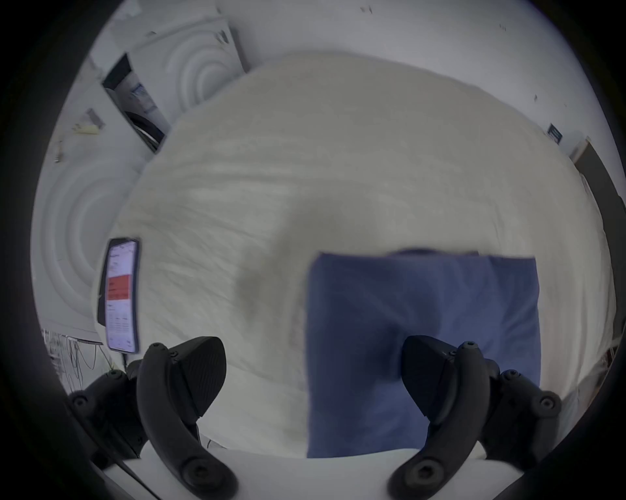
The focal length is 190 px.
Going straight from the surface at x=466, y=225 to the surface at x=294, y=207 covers 187 mm.
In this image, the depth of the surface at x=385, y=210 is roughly 169 mm.
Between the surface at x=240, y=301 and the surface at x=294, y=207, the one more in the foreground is the surface at x=240, y=301.
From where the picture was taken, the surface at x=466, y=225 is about 155 mm away.
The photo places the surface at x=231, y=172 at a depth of 206 mm.
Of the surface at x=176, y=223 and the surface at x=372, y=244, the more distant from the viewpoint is the surface at x=176, y=223.
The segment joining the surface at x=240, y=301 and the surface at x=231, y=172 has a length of 159 mm.
